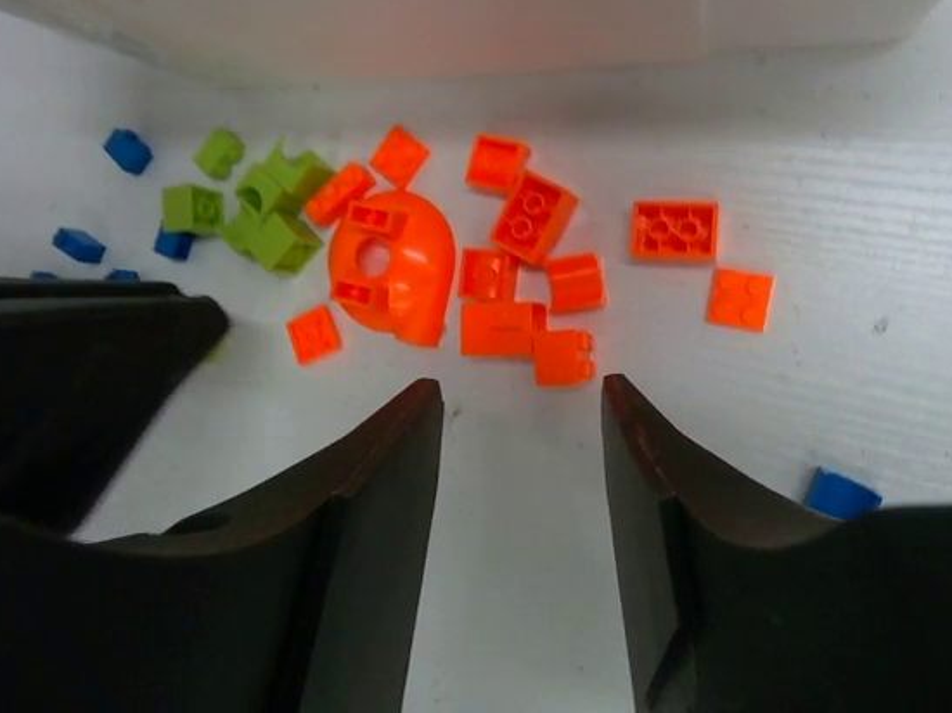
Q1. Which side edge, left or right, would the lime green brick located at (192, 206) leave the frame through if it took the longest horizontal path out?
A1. right

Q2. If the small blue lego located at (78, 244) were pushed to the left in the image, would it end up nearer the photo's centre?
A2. no

